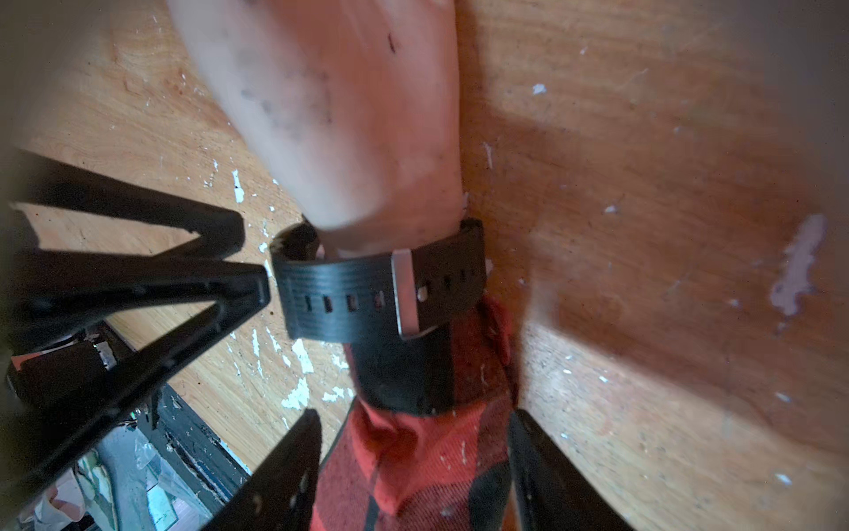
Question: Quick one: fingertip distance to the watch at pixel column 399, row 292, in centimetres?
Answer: The fingertips are 4.2 centimetres from the watch at pixel column 399, row 292.

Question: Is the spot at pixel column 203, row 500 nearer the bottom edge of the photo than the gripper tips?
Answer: Yes.

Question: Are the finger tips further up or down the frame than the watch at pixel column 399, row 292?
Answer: The finger tips are further down in the frame.

